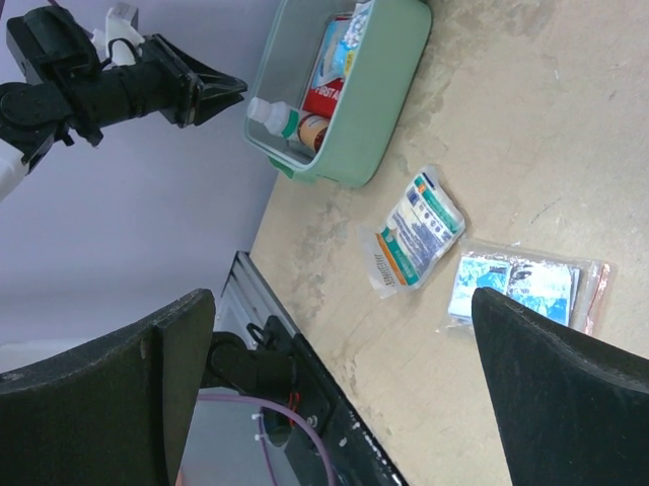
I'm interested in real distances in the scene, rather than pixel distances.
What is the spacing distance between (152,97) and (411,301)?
0.361 metres

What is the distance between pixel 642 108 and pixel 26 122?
20.16 inches

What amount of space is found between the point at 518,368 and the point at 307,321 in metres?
0.496

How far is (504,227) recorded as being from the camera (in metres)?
0.363

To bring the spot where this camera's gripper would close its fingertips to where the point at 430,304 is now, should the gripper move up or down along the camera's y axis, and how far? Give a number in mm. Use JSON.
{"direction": "down", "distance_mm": 41}

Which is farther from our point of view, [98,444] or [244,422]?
[244,422]

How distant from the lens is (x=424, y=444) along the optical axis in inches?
15.47

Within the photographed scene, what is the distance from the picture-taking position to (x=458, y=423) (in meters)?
0.366

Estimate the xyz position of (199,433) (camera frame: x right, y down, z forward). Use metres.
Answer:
(-0.231, 0.355, 0.820)

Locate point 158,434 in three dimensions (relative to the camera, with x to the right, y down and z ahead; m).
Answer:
(-0.040, 0.046, 0.107)

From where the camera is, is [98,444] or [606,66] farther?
[606,66]

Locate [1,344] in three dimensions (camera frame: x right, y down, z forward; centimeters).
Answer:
(-29.3, 9.3, 40.9)

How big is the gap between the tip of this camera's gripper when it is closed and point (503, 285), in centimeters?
23.3

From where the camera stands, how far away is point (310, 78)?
0.682m

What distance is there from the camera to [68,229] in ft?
2.219

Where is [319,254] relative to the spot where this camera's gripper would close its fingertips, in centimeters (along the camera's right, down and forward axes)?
(-1.1, -0.2, 44.3)

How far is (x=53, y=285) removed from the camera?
701 millimetres

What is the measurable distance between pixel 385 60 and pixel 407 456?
398mm

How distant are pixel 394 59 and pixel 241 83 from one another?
0.719ft

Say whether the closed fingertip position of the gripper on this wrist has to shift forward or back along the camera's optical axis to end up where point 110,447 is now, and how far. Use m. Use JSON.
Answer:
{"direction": "back", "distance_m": 0.064}

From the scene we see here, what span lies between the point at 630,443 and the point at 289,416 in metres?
0.511

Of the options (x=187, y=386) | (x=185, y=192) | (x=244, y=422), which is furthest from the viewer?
(x=185, y=192)

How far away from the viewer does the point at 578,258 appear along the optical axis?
1.005ft

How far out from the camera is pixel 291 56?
0.662 m

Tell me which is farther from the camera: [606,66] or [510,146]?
[510,146]

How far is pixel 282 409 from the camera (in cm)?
53.1

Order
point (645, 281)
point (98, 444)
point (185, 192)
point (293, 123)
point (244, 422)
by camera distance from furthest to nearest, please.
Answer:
point (185, 192) > point (244, 422) > point (293, 123) > point (645, 281) > point (98, 444)
